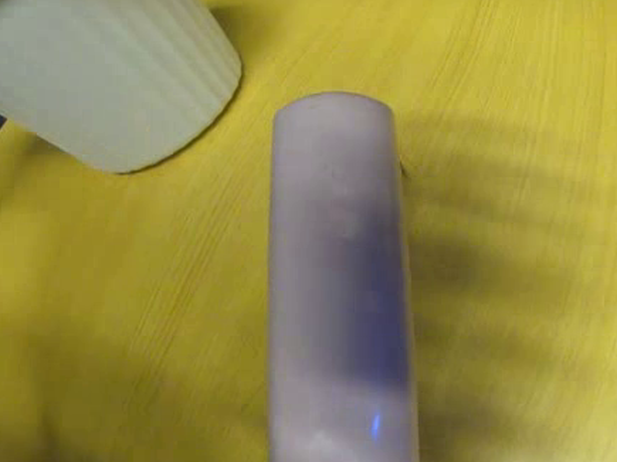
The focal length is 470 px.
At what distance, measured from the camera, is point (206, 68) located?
0.280 m

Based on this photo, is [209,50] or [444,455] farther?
[209,50]

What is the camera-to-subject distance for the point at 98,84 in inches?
8.99

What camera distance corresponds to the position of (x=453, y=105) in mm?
253

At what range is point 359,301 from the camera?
10.2 cm

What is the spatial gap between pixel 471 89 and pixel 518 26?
0.091 metres

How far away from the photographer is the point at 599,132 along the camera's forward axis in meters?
0.217

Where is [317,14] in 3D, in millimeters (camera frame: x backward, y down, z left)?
(-337, -207, -4)

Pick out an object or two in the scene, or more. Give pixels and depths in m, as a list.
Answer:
- broom (339,340): 0.097 m

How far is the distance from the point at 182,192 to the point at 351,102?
0.184m

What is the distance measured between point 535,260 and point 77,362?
277 mm

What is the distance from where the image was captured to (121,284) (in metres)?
0.268

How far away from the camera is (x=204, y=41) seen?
271mm

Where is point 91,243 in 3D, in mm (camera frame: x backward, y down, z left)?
(-295, 2, 153)

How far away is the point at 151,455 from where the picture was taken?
21.2cm

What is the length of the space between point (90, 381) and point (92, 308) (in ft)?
0.178

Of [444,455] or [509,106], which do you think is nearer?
[444,455]
